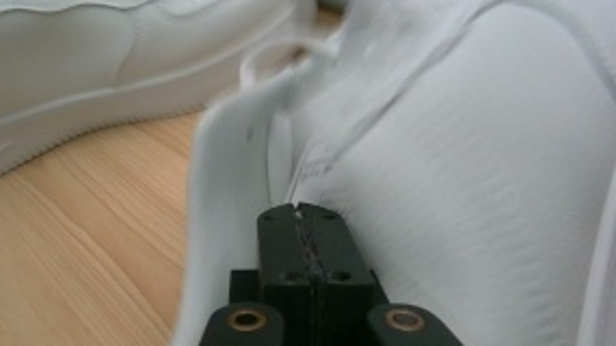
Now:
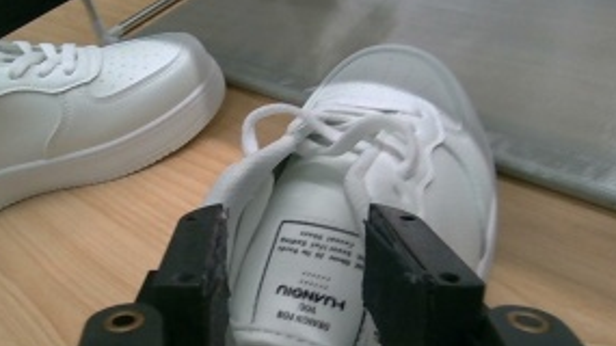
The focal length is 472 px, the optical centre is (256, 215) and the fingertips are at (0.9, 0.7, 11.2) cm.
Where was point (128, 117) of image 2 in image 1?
[209, 40]
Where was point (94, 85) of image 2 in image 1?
[171, 0]
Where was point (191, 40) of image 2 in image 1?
out of view
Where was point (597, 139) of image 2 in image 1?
out of view
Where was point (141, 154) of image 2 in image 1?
[221, 84]
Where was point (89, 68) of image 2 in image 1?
out of view
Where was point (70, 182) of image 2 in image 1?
[137, 115]
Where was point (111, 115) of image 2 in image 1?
[190, 37]
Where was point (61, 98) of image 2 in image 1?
[133, 15]
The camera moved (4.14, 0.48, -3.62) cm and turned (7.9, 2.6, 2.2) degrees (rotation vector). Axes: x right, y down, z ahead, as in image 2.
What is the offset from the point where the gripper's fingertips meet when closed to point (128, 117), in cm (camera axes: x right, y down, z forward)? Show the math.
Same point in image 1: (209, 40)
Lens distortion: small
Corrected for the turn = (209, 40) rotated by (-7.9, -2.6, -2.2) degrees = (184, 112)
Parallax in x = 184 - 128 = 56 px
Pixels from centre = 184 - 256 = -72 px
Depth = (focal length × move right - pixels from centre × move ahead) / parallax = (472 × 4.14 - (-72) × (-3.62)) / 56 = (1954.08 - 260.64) / 56 = 1693.44 / 56 = 30.2 cm
Right of the camera = (x - centre x) × depth / focal length = (128 - 256) × 30.2 / 472 = -8.2 cm
Down from the camera = (y - centre y) × depth / focal length = (117 - 215) × 30.2 / 472 = -6.3 cm
Offset = (right, down, depth) - fingertips = (-8.2, -6.3, 30.2) - (0.9, 0.7, 11.2) = (-9.1, -7.0, 19.0) cm
Between the fingers? no
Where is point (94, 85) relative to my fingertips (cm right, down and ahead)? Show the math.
Same point in image 1: (171, 0)
Lens distortion: small
Corrected for the turn = (171, 0) rotated by (-7.9, -2.6, -2.2) degrees = (147, 76)
Parallax in x = 147 - 94 = 53 px
Pixels from centre = 147 - 256 = -109 px
Depth = (focal length × move right - pixels from centre × move ahead) / parallax = (472 × 4.14 - (-109) × (-3.62)) / 53 = (1954.08 - 394.58) / 53 = 1559.5 / 53 = 29.4 cm
Right of the camera = (x - centre x) × depth / focal length = (94 - 256) × 29.4 / 472 = -10.1 cm
Down from the camera = (y - centre y) × depth / focal length = (85 - 215) × 29.4 / 472 = -8.1 cm
Offset = (right, down, depth) - fingertips = (-10.1, -8.1, 29.4) - (0.9, 0.7, 11.2) = (-11.0, -8.8, 18.2) cm
Between the fingers? no
